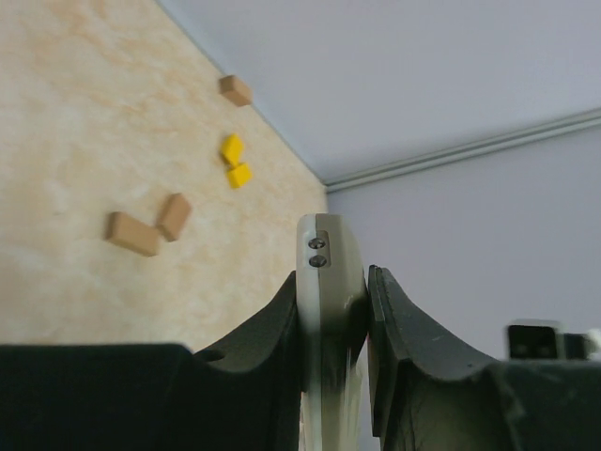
the point at column 460, row 218 depth from viewpoint = 34.7 inches.
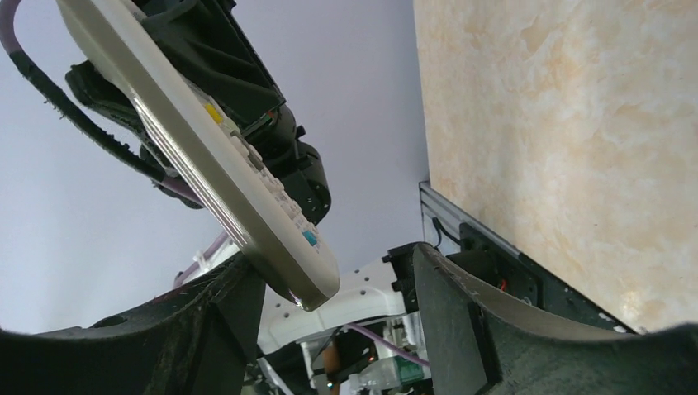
the point at column 486, row 329 depth from viewpoint = 2.8 inches.
